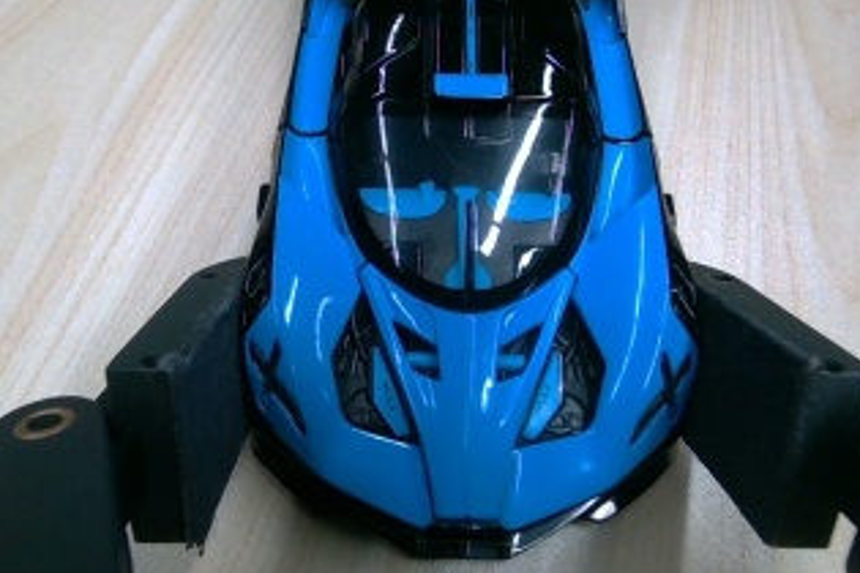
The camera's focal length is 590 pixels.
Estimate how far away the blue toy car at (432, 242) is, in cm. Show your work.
Physical span ≈ 5.7 cm
Edge pixels: (258, 242), (675, 242)
Span in the image = 675 − 258 = 417 px
Depth = focal length × physical span / span in the image = 590 × 5.7 / 417 = 8.1 cm
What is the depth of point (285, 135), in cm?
9.0
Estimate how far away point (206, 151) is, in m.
0.128
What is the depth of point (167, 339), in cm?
6.8
